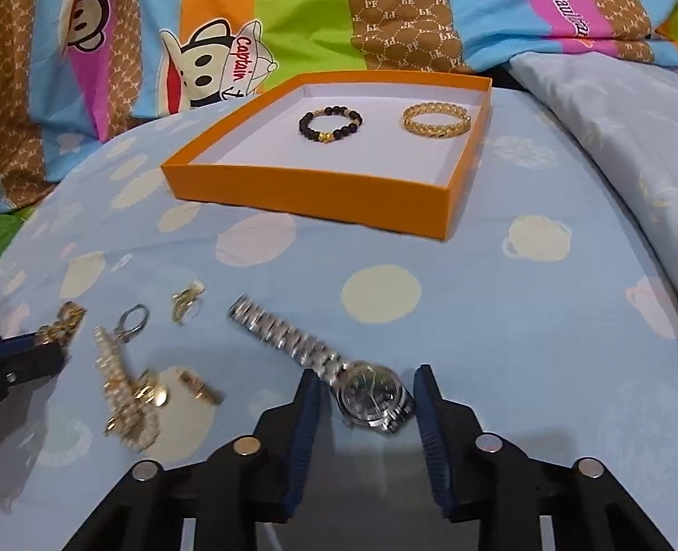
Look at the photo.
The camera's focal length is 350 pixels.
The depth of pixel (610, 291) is 13 centimeters.
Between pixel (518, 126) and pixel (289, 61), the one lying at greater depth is pixel (289, 61).
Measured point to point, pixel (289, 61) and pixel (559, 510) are 56 centimeters apart.
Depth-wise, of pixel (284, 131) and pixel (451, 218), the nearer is pixel (451, 218).
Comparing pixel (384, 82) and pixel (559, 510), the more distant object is pixel (384, 82).
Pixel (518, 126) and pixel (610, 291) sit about 18 centimeters from each other.
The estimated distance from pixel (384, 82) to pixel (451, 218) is 22 centimeters.
